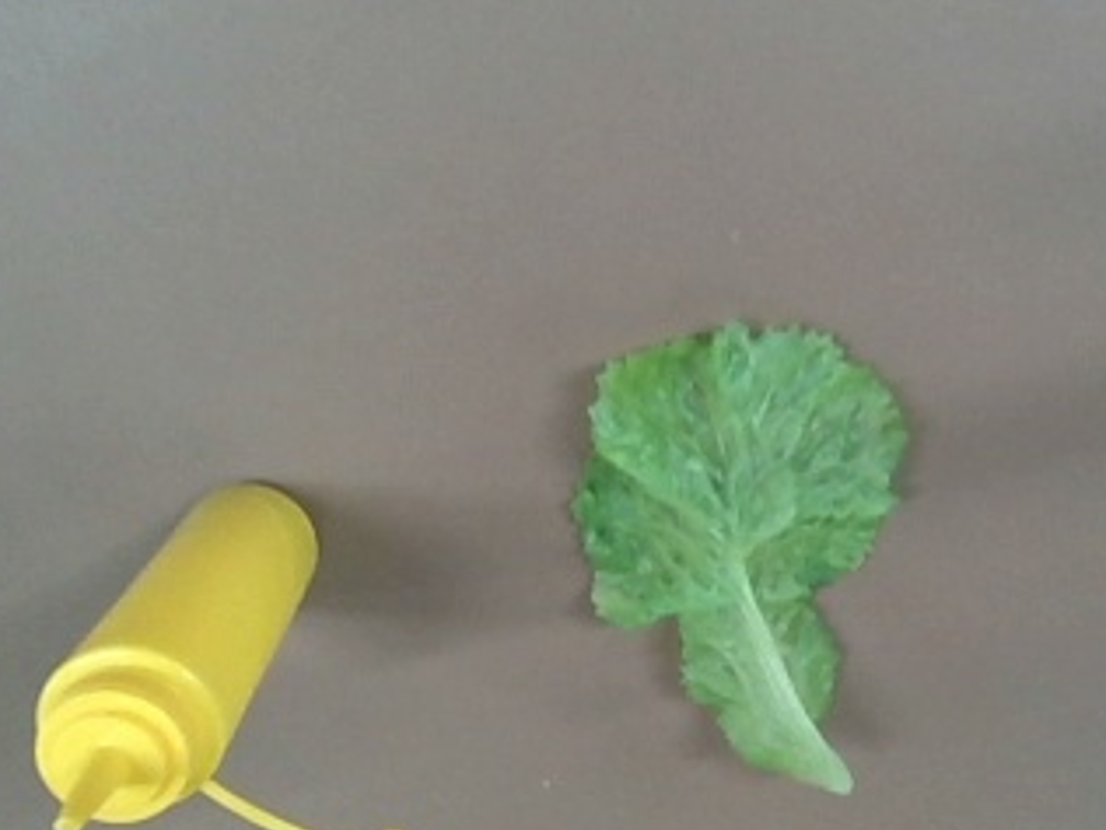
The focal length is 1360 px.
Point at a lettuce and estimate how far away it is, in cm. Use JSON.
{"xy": [747, 506], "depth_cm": 46.6}
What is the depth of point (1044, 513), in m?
0.50
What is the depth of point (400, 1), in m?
0.42
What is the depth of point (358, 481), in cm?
47.4
